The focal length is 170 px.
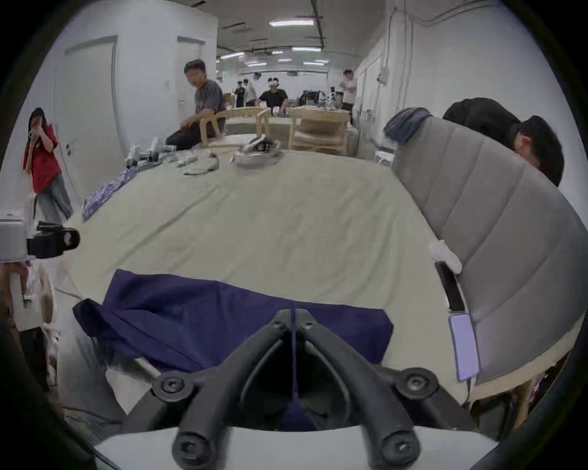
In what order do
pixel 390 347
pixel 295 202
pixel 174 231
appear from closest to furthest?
pixel 390 347 < pixel 174 231 < pixel 295 202

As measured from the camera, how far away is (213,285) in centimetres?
30.4

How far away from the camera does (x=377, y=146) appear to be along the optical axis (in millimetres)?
3147

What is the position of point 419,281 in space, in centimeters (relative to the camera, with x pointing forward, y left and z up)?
(34.4, -30.5, -11.0)

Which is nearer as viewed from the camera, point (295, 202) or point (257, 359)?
point (257, 359)

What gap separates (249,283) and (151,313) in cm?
21.8

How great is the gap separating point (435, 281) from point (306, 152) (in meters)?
0.93

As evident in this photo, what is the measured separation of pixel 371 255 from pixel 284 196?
33.8 centimetres

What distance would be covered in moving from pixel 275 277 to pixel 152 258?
0.33m

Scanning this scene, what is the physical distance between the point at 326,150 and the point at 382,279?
1535 millimetres

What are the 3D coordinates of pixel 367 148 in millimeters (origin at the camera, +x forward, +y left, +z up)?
(3151, -1540, 1834)

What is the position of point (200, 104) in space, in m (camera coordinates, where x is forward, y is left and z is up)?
(1.171, 0.878, 1.232)

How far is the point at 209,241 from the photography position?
1.349ft

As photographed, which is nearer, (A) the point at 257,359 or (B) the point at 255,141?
(A) the point at 257,359

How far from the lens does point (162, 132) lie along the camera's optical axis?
184.9cm

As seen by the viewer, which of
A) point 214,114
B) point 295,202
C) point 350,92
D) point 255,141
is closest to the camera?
point 295,202

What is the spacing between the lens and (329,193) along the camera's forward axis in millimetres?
608

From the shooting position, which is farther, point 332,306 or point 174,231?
point 174,231

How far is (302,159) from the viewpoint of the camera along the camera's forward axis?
0.86 metres

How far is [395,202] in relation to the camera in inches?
23.65

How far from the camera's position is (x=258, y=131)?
45.45 inches

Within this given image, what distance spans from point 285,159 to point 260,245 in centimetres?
59.8

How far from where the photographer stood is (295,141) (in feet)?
4.95
